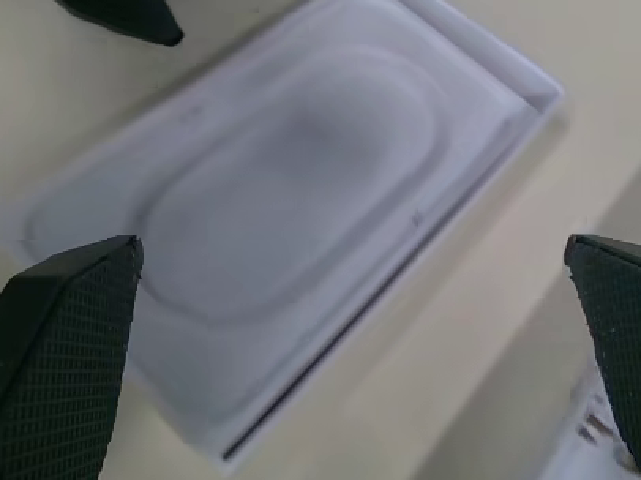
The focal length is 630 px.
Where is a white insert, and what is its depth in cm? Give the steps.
Pixel: (280, 187)
Opposite edges: (184, 89), (389, 278)
Size in the image = √((389 - 184)² + (278 - 89)²) = 279 px
Physical size ≈ 9.6 cm
Depth = focal length · physical size / size in the image = 630 · 9.6 / 279 = 21.7 cm
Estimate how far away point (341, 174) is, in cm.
20.6
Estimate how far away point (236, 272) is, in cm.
18.5
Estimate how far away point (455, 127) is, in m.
0.220
